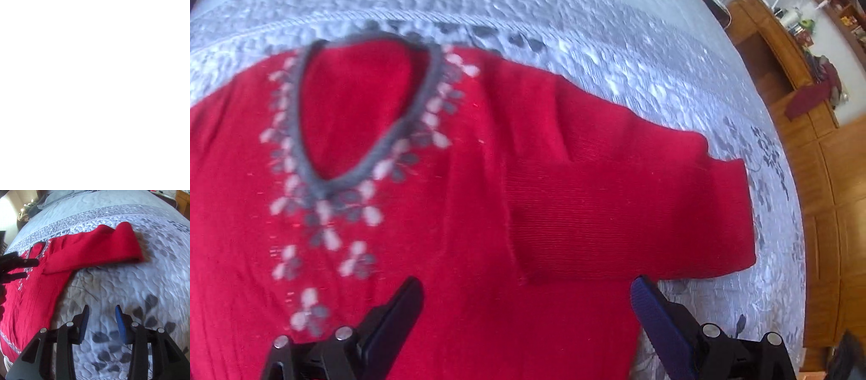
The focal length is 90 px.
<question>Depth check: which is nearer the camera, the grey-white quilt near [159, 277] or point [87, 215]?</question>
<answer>grey-white quilt near [159, 277]</answer>
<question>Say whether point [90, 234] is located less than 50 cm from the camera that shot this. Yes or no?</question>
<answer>Yes</answer>
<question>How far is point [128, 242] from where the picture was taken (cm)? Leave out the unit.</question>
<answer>15.6</answer>
